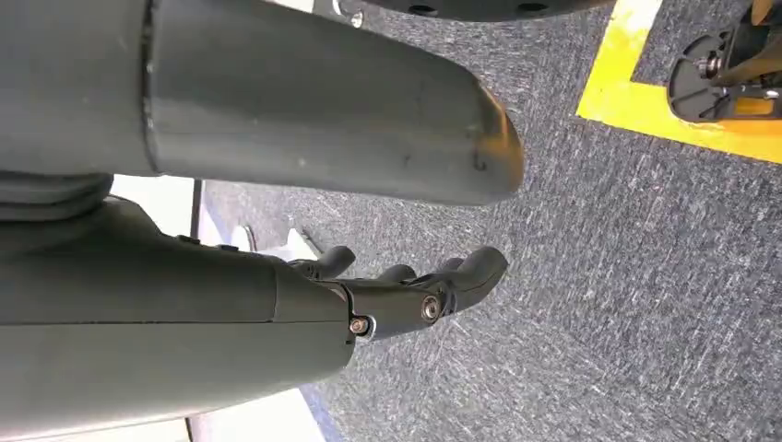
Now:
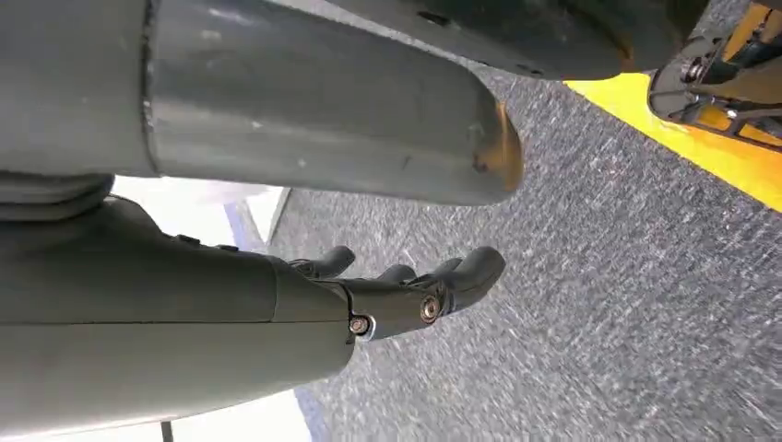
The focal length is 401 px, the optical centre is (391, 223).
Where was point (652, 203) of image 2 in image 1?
[714, 209]
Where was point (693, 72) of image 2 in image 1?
[711, 65]
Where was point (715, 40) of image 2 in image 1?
[722, 35]
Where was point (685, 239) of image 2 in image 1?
[769, 238]
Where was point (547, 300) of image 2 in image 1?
[626, 344]
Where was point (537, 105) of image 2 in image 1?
[555, 143]
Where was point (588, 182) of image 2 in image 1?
[633, 205]
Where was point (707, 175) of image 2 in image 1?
[767, 164]
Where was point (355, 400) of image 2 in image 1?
out of view
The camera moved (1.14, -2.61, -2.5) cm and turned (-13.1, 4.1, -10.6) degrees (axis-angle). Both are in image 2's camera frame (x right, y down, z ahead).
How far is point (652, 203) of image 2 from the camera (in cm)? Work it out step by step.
Same point in image 1: (714, 209)
Lens distortion: small
With the camera's turn undone = (714, 209) rotated by (13.1, -4.1, 10.6) degrees = (680, 175)
Parallax in x = 680 - 652 = 28 px
Pixels from centre = 680 - 391 = 289 px
Depth = (focal length * move right - pixels from centre * move ahead) / parallax = (401 * 1.14 - 289 * (-2.5)) / 28 = (457.14 - (-722.5)) / 28 = 1179.64 / 28 = 42.1 cm
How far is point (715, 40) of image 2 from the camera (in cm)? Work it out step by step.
Same point in image 1: (722, 35)
Lens distortion: small
With the camera's turn undone = (722, 35) rotated by (13.1, -4.1, 10.6) degrees = (751, -5)
Parallax in y = -5 - 40 = -45 px
Pixels from centre = -5 - 223 = -228 px
Depth = (focal length * move down - pixels from centre * move ahead) / parallax = (401 * (-2.61) - (-228) * (-2.5)) / (-45) = (-1046.61 - 570) / (-45) = -1616.61 / (-45) = 35.9 cm
